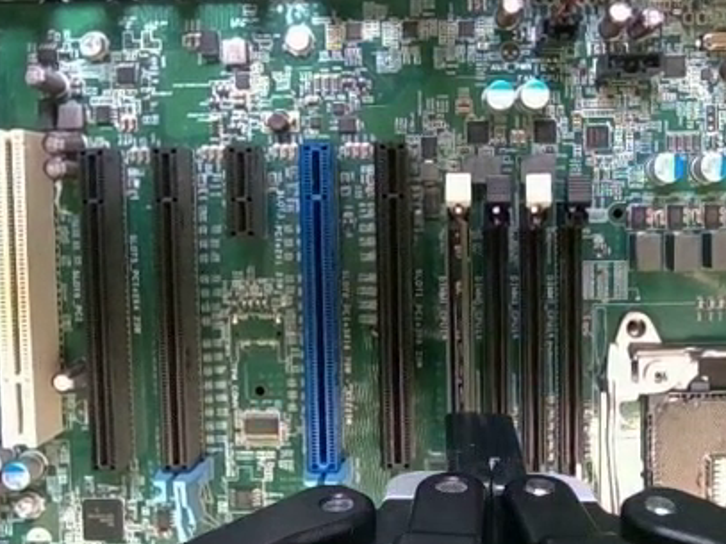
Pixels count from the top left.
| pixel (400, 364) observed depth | 19 centimeters. |
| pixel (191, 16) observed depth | 20 centimeters. |
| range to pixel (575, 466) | 20 centimeters. |
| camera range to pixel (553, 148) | 19 centimeters. |
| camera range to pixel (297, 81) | 20 centimeters. |
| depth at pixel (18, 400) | 20 centimeters. |
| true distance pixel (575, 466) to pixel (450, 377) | 4 centimeters. |
